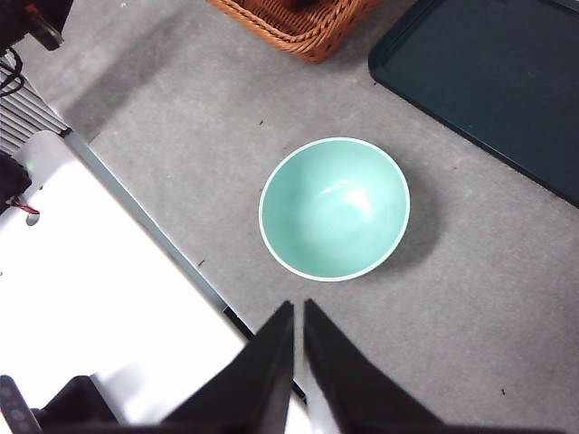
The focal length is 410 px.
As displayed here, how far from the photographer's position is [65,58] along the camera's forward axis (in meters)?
0.55

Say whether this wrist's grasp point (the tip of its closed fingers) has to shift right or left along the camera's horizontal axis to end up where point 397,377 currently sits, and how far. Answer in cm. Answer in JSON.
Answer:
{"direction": "right", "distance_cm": 7.7}

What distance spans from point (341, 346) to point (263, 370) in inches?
0.75

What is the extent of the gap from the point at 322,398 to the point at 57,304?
1.394ft

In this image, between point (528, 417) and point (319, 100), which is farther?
point (319, 100)

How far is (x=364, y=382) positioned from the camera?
7.7 cm

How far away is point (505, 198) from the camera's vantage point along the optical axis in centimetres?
33.9

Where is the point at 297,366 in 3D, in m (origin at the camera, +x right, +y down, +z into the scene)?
(0.000, 0.126, 0.341)

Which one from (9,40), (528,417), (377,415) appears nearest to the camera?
(377,415)

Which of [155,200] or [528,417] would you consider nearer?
[528,417]

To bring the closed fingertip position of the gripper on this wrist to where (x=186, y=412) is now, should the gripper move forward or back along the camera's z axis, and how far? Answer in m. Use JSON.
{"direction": "back", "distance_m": 0.054}

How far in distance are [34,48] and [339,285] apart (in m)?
0.55

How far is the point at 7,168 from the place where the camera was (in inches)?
18.33

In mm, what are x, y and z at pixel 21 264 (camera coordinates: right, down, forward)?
(-306, 54, 455)

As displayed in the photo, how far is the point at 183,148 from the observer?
0.45m

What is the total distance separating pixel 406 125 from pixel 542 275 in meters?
0.17

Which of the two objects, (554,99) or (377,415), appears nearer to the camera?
(377,415)

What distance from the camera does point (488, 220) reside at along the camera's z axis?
0.34m

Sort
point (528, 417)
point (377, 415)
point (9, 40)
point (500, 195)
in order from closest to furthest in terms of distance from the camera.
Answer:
point (377, 415), point (528, 417), point (500, 195), point (9, 40)

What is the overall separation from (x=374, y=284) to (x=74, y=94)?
0.44 m

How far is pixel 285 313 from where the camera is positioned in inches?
4.36

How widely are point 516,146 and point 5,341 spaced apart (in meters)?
0.53

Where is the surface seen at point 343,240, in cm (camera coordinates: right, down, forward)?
(4.2, 2.2, 36.4)

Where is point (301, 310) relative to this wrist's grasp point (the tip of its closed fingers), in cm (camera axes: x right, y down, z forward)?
(0.3, 5.3, 23.3)

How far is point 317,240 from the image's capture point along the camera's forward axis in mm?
369

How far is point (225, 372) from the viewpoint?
0.08 meters

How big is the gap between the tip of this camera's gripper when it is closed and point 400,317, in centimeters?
23.1
